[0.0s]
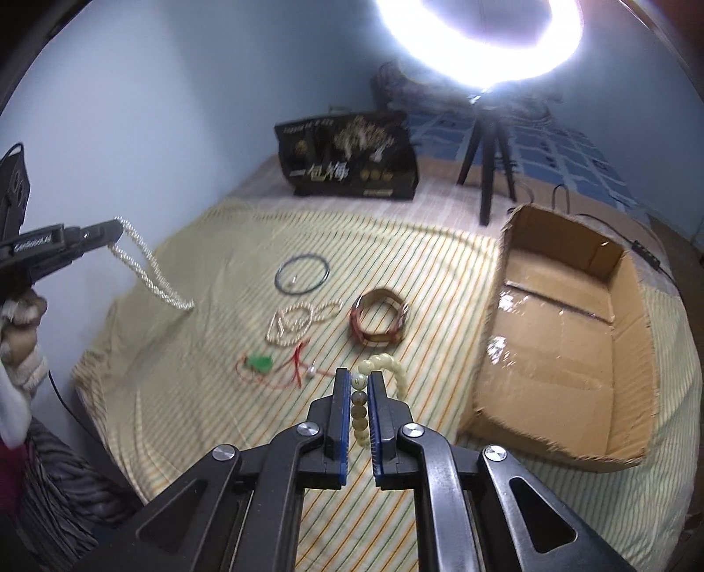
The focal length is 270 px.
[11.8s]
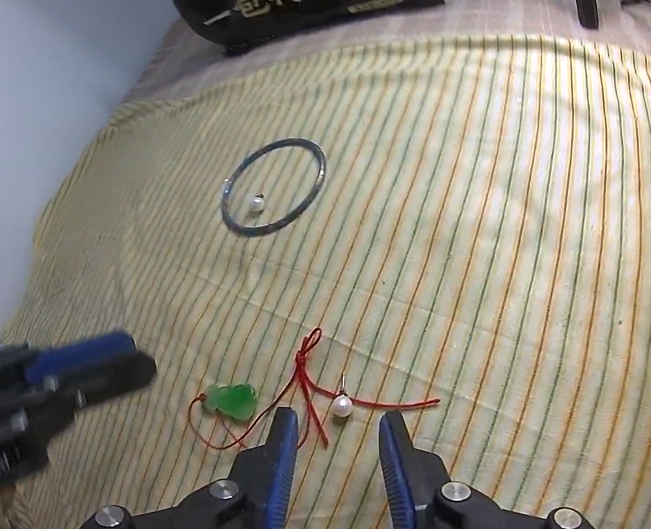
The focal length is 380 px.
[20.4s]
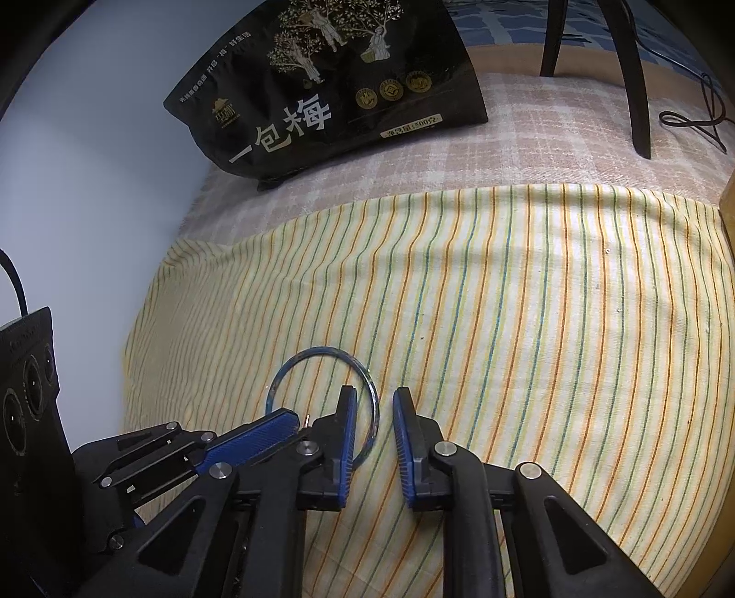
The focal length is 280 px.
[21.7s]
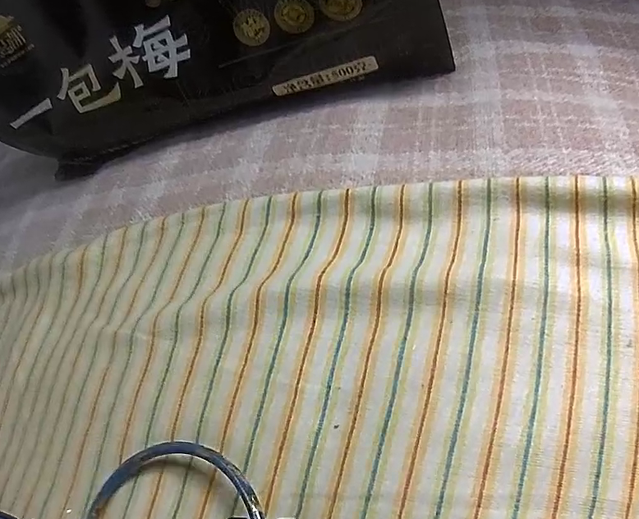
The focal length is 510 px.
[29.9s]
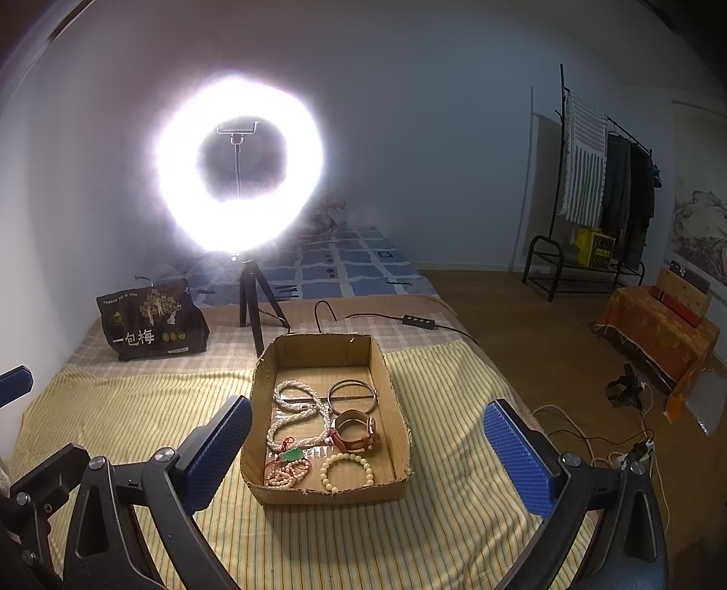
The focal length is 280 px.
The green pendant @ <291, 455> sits 300 mm from the camera.
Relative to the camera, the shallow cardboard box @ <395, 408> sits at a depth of 328 mm.
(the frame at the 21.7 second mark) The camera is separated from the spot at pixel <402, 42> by 201 mm.
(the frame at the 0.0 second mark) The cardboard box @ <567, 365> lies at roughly 197 mm from the camera.
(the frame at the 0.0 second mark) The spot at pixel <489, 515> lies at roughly 47 mm from the camera.
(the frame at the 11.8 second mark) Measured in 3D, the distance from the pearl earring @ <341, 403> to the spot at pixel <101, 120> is 508 mm.
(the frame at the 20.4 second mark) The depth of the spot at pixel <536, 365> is 97 mm.
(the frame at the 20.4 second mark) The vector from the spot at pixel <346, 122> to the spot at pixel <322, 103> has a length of 24 mm.
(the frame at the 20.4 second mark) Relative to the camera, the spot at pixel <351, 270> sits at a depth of 154 mm.
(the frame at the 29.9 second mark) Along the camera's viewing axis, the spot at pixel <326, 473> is 288 mm out.
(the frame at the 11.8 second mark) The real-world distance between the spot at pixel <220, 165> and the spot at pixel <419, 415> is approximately 210 mm.
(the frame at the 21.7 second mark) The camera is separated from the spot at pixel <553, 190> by 148 mm.
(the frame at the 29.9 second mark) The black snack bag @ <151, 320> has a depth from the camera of 432 mm.
